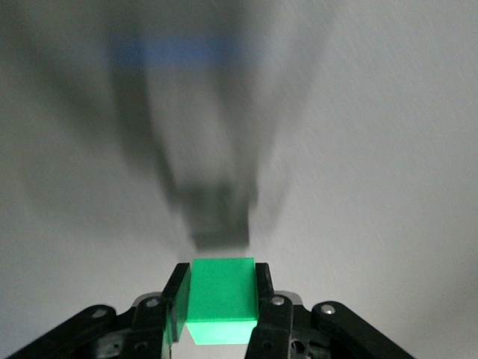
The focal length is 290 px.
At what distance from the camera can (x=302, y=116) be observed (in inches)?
5.35

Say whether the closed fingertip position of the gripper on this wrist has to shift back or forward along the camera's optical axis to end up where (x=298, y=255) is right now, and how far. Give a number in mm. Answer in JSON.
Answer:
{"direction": "forward", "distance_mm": 30}

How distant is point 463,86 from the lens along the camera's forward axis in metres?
0.127

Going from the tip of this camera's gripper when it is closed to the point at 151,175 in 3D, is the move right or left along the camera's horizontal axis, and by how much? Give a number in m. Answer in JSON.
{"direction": "left", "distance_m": 0.036}

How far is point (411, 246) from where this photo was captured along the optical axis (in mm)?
194

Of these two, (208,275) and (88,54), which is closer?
(88,54)

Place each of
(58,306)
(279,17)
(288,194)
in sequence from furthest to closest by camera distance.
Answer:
(58,306)
(288,194)
(279,17)

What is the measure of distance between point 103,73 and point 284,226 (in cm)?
12.5

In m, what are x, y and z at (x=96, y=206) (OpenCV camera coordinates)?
(-0.080, 0.013, 0.160)

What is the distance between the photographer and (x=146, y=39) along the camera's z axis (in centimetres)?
11.4

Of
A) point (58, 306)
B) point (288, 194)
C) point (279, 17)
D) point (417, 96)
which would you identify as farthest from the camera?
point (58, 306)

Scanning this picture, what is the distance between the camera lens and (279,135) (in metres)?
0.141

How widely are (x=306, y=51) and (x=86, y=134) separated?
10.5 cm

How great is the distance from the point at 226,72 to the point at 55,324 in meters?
0.245

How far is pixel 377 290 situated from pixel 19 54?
26.2 cm

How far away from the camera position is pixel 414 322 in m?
0.263

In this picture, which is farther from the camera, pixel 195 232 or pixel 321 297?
pixel 321 297

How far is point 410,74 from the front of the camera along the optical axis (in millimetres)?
123

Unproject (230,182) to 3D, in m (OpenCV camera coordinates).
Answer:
(-0.006, 0.000, 0.157)

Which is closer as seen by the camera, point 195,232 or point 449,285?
point 195,232

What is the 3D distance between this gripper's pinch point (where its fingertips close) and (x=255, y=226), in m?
0.042

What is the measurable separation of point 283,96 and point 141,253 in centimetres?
13.0

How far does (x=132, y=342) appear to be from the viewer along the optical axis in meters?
0.087

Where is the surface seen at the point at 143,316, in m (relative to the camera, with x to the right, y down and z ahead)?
(-0.036, 0.050, 0.107)

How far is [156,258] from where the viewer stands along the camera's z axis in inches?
7.45

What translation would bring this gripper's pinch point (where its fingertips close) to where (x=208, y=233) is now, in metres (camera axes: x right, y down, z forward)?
(-0.010, -0.031, 0.015)

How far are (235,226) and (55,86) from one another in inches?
4.52
